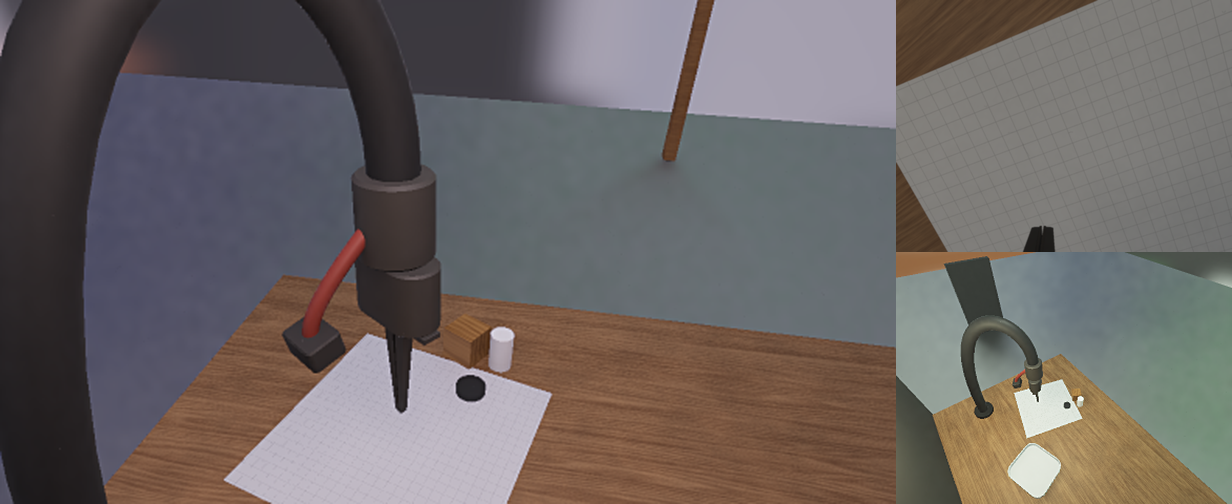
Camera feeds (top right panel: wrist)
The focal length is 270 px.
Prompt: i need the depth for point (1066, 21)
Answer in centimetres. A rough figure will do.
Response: 18

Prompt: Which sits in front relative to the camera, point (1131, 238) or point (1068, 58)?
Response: point (1068, 58)

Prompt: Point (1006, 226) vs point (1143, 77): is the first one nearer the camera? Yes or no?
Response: No.

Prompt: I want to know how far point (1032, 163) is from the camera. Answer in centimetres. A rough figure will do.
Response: 21

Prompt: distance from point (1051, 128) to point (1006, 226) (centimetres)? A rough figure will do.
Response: 9

